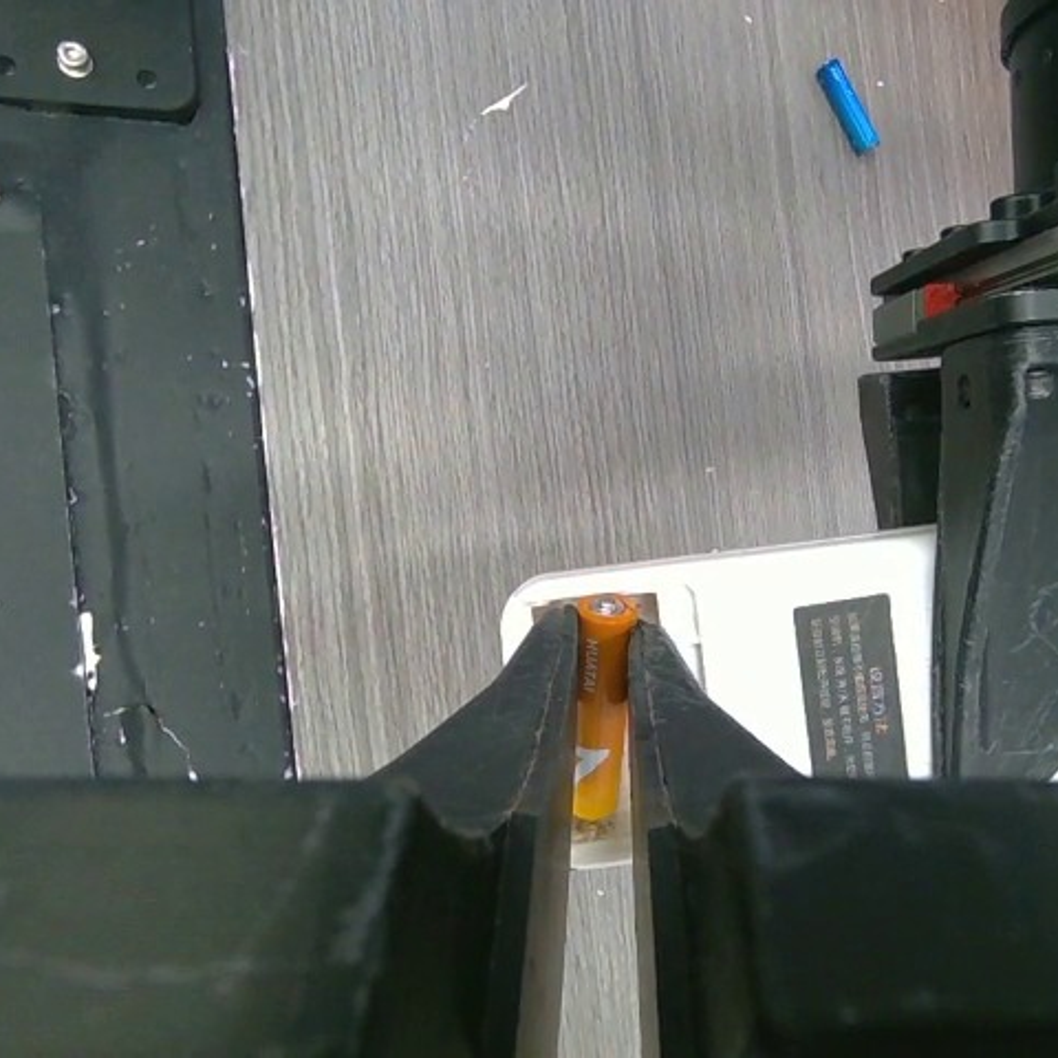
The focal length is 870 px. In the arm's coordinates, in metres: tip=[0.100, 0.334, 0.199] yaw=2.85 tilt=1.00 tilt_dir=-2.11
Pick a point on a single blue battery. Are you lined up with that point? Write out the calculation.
Single blue battery: at (849, 106)
Going straight down, the gripper lands at: (602, 632)
Gap right in the image ~ 0.178 m
Gap up in the image ~ 0.229 m
Image right, in the arm's axes = (cos(yaw), sin(yaw)) = (cos(2.85), sin(2.85)) = (-0.958, 0.287)
Image up, in the arm's axes = (-sin(yaw), cos(yaw)) = (-0.287, -0.958)
Move = gap right * image right + gap up * image up = 0.178 * (-0.958, 0.287) + 0.229 * (-0.287, -0.958) = (-0.236, -0.168) m
Goal = tip + move = (0.100, 0.334) + (-0.236, -0.168) = (-0.136, 0.166) m
Length of the move = sqrt((-0.236)**2 + (-0.168)**2) = 0.290 m
Lined up (within 0.02 m)? 0.290 >= 0.02, so no
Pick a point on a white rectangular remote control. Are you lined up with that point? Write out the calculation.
White rectangular remote control: at (761, 664)
Going straight down, the gripper lands at: (602, 632)
Gap right in the image ~ 0.025 m
Gap up in the image ~ -0.006 m
Image right, in the arm's axes = (cos(yaw), sin(yaw)) = (cos(2.85), sin(2.85)) = (-0.958, 0.287)
Image up, in the arm's axes = (-sin(yaw), cos(yaw)) = (-0.287, -0.958)
Move = gap right * image right + gap up * image up = 0.025 * (-0.958, 0.287) + (-0.006) * (-0.287, -0.958) = (-0.022, 0.013) m
Goal = tip + move = (0.100, 0.334) + (-0.022, 0.013) = (0.078, 0.347) m
Length of the move = sqrt((-0.022)**2 + 0.013**2) = 0.026 m
Lined up (within 0.02 m)? 0.026 >= 0.02, so no
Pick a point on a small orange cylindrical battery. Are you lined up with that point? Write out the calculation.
Small orange cylindrical battery: at (600, 739)
Going straight down, the gripper lands at: (602, 632)
Gap right in the image ~ -0.002 m
Gap up in the image ~ -0.018 m
Image right, in the arm's axes = (cos(yaw), sin(yaw)) = (cos(2.85), sin(2.85)) = (-0.958, 0.287)
Image up, in the arm's axes = (-sin(yaw), cos(yaw)) = (-0.287, -0.958)
Move = gap right * image right + gap up * image up = -0.002 * (-0.958, 0.287) + (-0.018) * (-0.287, -0.958) = (0.007, 0.017) m
Goal = tip + move = (0.100, 0.334) + (0.007, 0.017) = (0.107, 0.351) m
Length of the move = sqrt(0.007**2 + 0.017**2) = 0.018 m
Lined up (within 0.02 m)? 0.018 < 0.02, so yes
